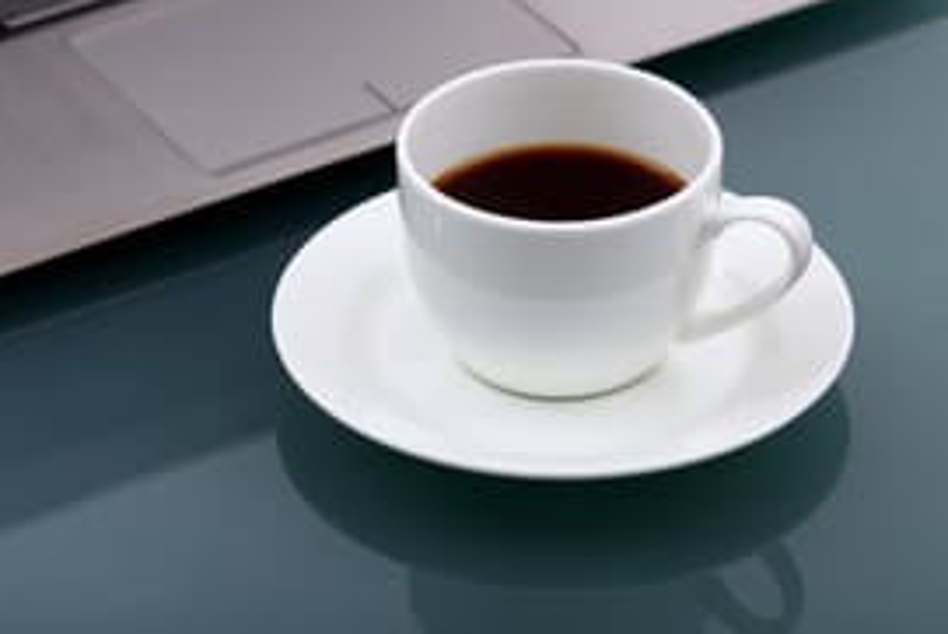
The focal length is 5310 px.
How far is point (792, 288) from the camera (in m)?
1.280
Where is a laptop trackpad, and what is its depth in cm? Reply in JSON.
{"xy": [313, 47], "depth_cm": 139.2}
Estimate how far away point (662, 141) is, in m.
1.283
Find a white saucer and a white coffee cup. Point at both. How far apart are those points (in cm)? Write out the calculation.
White saucer: at (543, 439), depth ~ 126.0 cm
White coffee cup: at (575, 264), depth ~ 124.1 cm
Difference in the image plane ~ 4.3 cm
Depth difference = 126.0 - 124.1 = 1.9 cm
Straight-line distance = sqrt(difference in the image plane**2 + depth difference**2) = sqrt(4.3**2 + 1.9**2) = 4.7 cm
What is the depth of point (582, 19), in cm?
140.2
